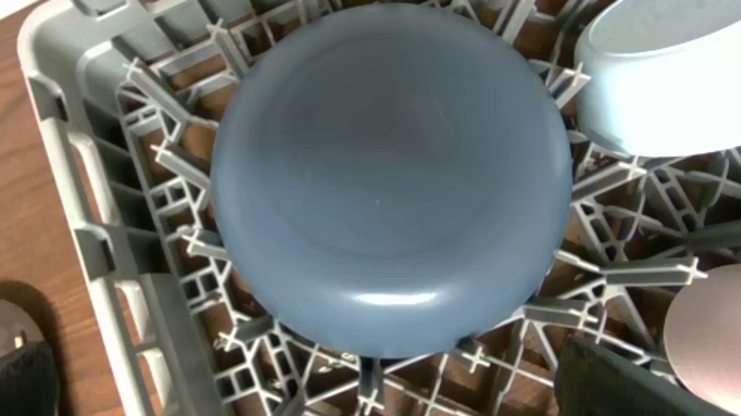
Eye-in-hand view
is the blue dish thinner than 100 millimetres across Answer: No.
